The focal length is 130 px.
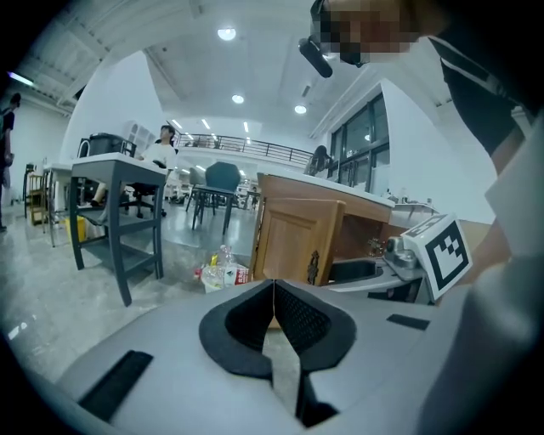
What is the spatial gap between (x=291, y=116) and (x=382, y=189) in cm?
502.7

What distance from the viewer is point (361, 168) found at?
3.487 meters

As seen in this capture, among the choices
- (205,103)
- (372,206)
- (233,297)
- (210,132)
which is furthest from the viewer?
(210,132)

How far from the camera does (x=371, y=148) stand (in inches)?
115.88

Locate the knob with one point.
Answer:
(314, 265)

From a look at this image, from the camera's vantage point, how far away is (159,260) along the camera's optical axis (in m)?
0.685

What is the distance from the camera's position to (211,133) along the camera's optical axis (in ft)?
18.647

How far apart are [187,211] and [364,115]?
6041mm

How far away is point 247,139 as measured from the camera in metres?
5.804

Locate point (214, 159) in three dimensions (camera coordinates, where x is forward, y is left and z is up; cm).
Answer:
(566.2, 277.8, 271.6)

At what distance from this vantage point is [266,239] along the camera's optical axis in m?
0.370

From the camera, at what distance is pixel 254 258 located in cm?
40.7

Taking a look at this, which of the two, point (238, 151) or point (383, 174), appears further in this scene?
point (238, 151)

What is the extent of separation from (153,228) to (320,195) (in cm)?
97.1

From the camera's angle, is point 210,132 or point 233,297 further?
point 210,132

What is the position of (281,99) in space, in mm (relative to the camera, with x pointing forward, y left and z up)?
(4374, -417, 4909)

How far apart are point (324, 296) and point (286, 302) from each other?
3.2 cm

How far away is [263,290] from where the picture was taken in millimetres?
90
